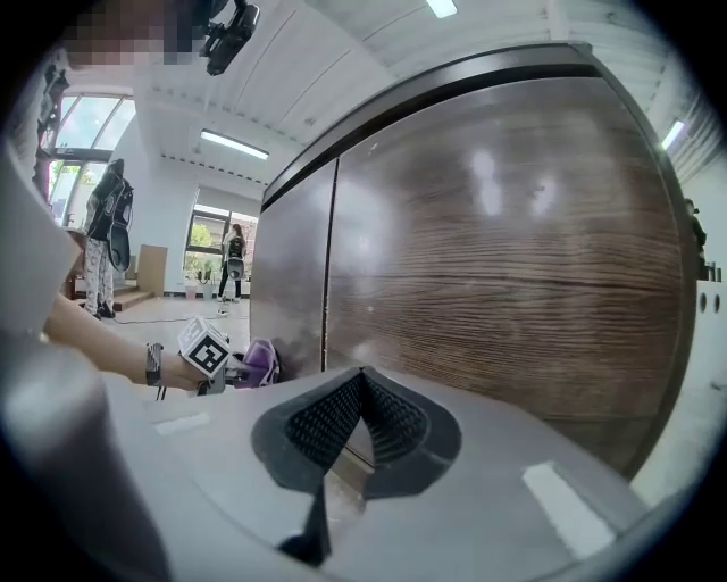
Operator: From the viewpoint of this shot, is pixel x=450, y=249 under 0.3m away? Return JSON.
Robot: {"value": true}
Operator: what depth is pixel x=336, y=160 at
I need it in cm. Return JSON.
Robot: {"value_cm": 24.5}
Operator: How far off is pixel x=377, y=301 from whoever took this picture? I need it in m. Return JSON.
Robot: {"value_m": 0.183}
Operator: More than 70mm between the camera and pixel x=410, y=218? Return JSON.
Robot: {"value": true}
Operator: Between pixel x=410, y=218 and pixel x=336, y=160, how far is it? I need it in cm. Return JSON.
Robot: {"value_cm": 18.5}
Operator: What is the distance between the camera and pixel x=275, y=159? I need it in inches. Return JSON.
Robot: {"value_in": 112.1}
